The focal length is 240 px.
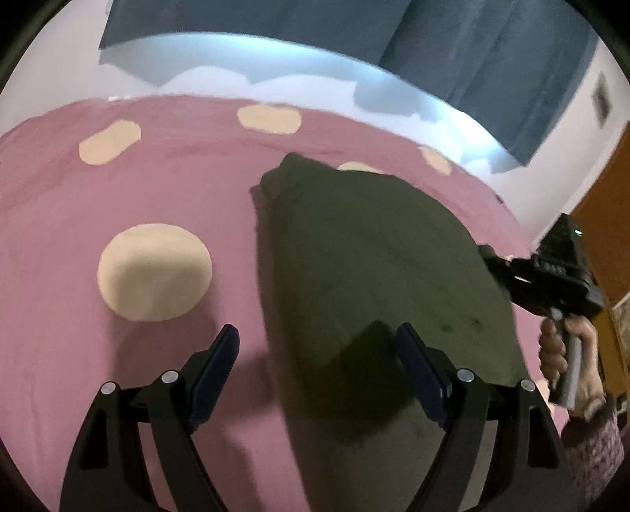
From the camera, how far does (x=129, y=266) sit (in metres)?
0.14

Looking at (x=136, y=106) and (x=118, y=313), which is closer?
(x=118, y=313)

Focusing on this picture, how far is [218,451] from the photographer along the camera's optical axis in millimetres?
101

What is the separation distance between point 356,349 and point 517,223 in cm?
74.0

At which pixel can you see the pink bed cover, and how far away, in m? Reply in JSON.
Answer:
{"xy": [130, 196], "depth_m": 0.176}

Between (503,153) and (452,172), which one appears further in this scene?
(503,153)

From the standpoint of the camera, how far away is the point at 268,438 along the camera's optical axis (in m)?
0.12

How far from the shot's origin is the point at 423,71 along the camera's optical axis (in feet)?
1.29

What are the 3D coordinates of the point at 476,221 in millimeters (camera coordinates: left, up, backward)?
(-307, 89, -383)

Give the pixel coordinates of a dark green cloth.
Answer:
(377,267)

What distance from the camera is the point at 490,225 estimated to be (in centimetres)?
40.9

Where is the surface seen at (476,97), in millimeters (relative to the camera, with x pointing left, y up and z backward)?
(-468, 496, -454)

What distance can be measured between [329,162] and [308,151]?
1.31 inches

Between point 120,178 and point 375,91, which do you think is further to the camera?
point 375,91

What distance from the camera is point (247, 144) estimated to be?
0.27 meters

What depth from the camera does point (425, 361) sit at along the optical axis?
83mm

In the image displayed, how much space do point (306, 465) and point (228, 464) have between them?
4.6 centimetres

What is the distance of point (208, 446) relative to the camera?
0.10 metres

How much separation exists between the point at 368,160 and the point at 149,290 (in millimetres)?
341
